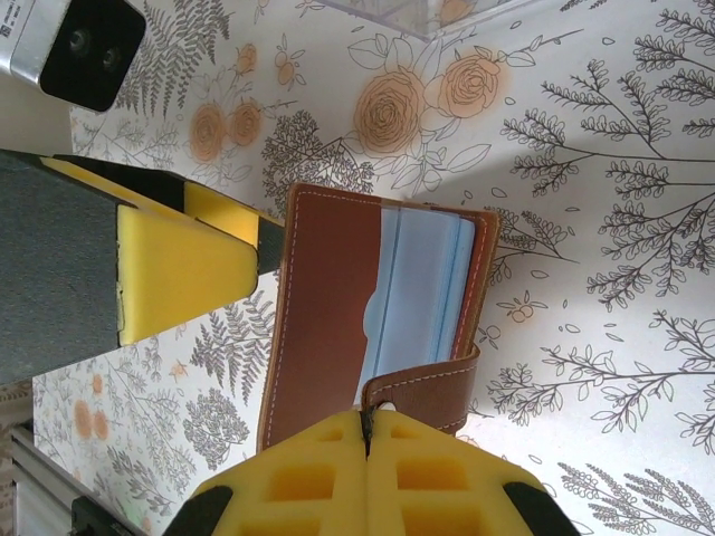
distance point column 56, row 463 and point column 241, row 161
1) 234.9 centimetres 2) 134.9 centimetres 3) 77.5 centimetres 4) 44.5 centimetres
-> 4) 44.5 centimetres
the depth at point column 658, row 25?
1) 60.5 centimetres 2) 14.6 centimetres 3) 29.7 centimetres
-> 2) 14.6 centimetres
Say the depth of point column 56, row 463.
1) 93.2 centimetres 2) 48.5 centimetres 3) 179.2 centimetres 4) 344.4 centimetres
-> 2) 48.5 centimetres
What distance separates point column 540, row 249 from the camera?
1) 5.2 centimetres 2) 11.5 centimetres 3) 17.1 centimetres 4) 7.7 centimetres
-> 3) 17.1 centimetres
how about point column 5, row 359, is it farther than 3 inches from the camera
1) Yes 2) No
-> 1) Yes
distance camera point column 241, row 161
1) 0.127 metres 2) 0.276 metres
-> 2) 0.276 metres
